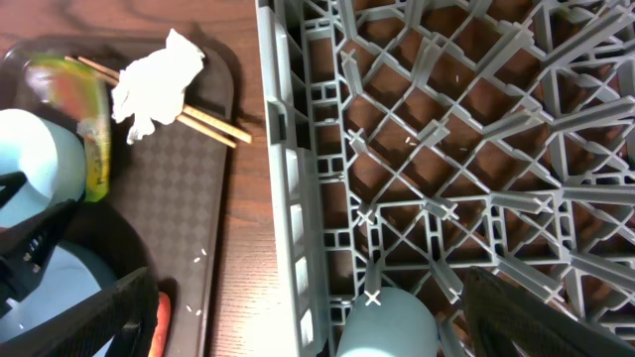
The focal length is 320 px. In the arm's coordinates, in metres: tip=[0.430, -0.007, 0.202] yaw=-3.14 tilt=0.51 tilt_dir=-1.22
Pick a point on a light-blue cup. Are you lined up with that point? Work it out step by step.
Light-blue cup: at (391, 328)
Where the gripper would land: (357, 227)
Error right in the image ≈ 0.027 m
Error up in the image ≈ -0.059 m
Image right, in the arm's axes = (cos(yaw), sin(yaw)) = (cos(-3.14), sin(-3.14)) = (-1.000, -0.002)
Image up, in the arm's axes = (-sin(yaw), cos(yaw)) = (0.002, -1.000)
Move = error right * image right + error up * image up = 0.027 * (-1.000, -0.002) + (-0.059) * (0.002, -1.000) = (-0.027, 0.059) m
Target = tip + move = (0.430, -0.007) + (-0.027, 0.059) = (0.403, 0.052) m
Distance to move = sqrt((-0.027)^2 + 0.059^2) = 0.065 m
Lined up (within 0.02 m)? 0.065 >= 0.02, so no
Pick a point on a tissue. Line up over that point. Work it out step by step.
Tissue: at (149, 92)
Where the gripper would land: (357, 227)
Error right in the image ≈ -0.204 m
Error up in the image ≈ 0.128 m
Image right, in the arm's axes = (cos(yaw), sin(yaw)) = (cos(-3.14), sin(-3.14)) = (-1.000, -0.002)
Image up, in the arm's axes = (-sin(yaw), cos(yaw)) = (0.002, -1.000)
Move = error right * image right + error up * image up = -0.204 * (-1.000, -0.002) + 0.128 * (0.002, -1.000) = (0.204, -0.128) m
Target = tip + move = (0.430, -0.007) + (0.204, -0.128) = (0.634, -0.135) m
Distance to move = sqrt(0.204^2 + (-0.128)^2) = 0.241 m
Lined up already (within 0.02 m)? 0.241 >= 0.02, so no
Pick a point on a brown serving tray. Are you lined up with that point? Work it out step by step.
Brown serving tray: at (151, 224)
Where the gripper would land: (357, 227)
Error right in the image ≈ -0.218 m
Error up in the image ≈ -0.005 m
Image right, in the arm's axes = (cos(yaw), sin(yaw)) = (cos(-3.14), sin(-3.14)) = (-1.000, -0.002)
Image up, in the arm's axes = (-sin(yaw), cos(yaw)) = (0.002, -1.000)
Move = error right * image right + error up * image up = -0.218 * (-1.000, -0.002) + (-0.005) * (0.002, -1.000) = (0.218, 0.005) m
Target = tip + move = (0.430, -0.007) + (0.218, 0.005) = (0.648, -0.002) m
Distance to move = sqrt(0.218^2 + 0.005^2) = 0.218 m
Lined up (within 0.02 m)? 0.218 >= 0.02, so no
